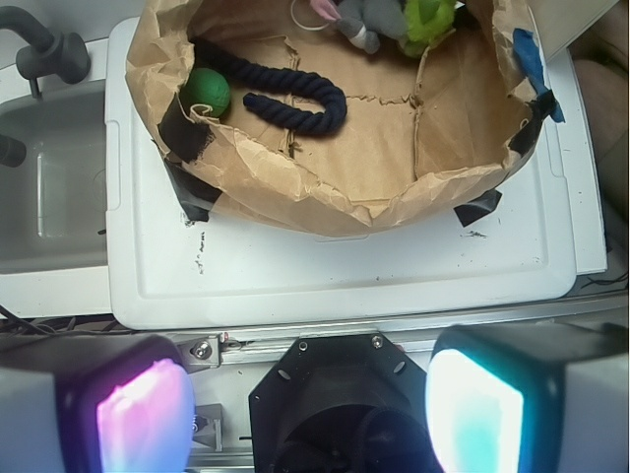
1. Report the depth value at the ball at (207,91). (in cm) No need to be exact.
Approximately 25 centimeters.
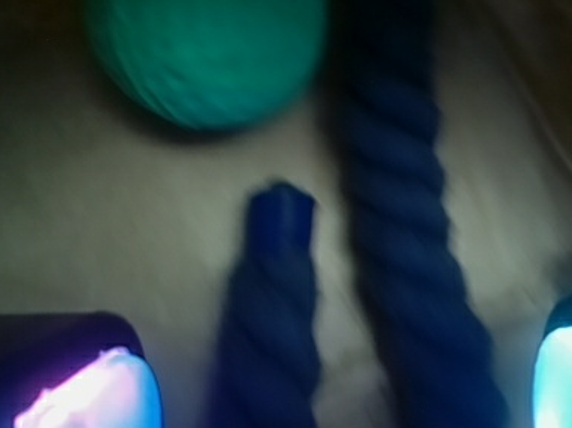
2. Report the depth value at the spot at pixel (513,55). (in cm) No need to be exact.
Approximately 9 centimeters.
